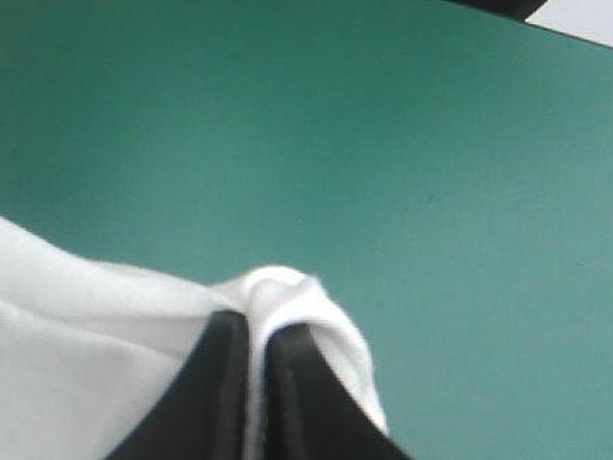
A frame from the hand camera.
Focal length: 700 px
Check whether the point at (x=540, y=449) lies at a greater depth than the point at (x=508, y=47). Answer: nope
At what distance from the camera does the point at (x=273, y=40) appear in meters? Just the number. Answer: 0.418
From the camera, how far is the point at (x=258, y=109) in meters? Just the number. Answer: 0.397
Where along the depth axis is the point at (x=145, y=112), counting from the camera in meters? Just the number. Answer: 0.388
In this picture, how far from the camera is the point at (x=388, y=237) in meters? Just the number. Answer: 0.379
